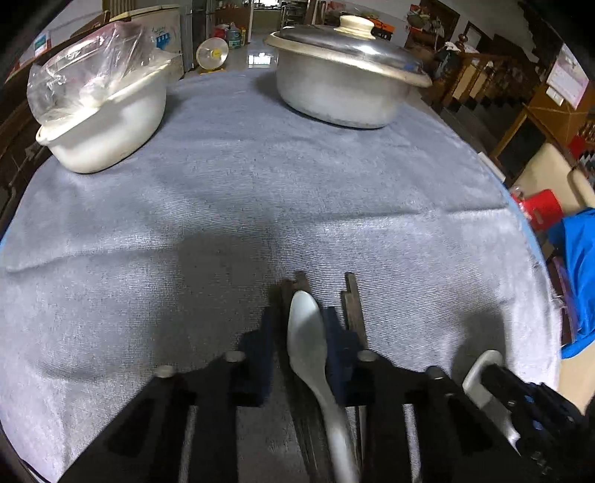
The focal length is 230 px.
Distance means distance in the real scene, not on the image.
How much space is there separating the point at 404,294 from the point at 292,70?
0.25 metres

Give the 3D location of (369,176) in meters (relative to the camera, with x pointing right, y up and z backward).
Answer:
(0.070, 0.077, -0.205)

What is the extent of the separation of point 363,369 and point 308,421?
6.5 cm

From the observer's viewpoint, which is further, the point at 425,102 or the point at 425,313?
the point at 425,102

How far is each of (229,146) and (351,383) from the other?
0.716ft

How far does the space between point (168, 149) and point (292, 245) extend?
0.17 meters

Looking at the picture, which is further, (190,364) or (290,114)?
(290,114)

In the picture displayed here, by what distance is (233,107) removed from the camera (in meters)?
0.24

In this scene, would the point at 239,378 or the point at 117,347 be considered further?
the point at 117,347

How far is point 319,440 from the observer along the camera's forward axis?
0.331ft

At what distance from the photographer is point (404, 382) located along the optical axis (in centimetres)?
6.5

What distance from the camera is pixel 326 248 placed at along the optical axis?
161mm

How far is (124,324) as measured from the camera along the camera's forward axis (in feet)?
0.38

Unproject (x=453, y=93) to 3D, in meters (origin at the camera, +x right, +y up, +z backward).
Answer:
(1.922, 1.990, -1.760)

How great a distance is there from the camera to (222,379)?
0.07m

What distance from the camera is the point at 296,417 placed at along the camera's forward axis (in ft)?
0.35

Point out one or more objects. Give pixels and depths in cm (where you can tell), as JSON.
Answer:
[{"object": "lidded metal pot", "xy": [346, 74], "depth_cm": 17.4}, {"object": "chopsticks", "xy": [351, 308], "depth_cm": 14.1}, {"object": "plastic bag", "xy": [93, 65]}]

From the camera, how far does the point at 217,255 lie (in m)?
0.15
